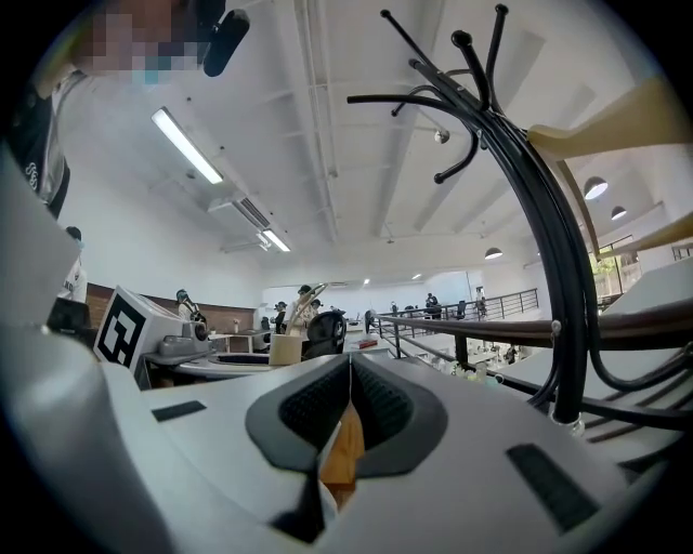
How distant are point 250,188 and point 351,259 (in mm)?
3101

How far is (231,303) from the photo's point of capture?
3.59 metres

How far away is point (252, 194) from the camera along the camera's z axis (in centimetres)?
261.0

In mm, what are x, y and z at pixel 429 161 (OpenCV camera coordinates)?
(1418, -2065, 2414)

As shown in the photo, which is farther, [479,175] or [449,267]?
[449,267]

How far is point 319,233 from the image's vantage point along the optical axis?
4397 mm

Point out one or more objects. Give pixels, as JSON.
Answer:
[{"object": "coat stand", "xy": [548, 249]}]

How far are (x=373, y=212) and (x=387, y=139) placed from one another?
6.136ft

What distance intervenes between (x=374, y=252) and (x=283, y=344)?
475.1 cm

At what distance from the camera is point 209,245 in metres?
2.98

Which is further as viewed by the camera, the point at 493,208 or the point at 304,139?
the point at 493,208

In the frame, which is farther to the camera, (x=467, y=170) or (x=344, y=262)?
(x=344, y=262)

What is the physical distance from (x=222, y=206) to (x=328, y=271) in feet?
10.21

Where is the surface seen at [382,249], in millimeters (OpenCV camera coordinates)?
(964, -802, 4766)

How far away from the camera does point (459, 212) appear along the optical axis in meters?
3.77

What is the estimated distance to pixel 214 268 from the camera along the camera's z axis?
314.4 cm

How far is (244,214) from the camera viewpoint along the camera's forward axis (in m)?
2.31

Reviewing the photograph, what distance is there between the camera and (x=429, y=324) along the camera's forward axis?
1.06m
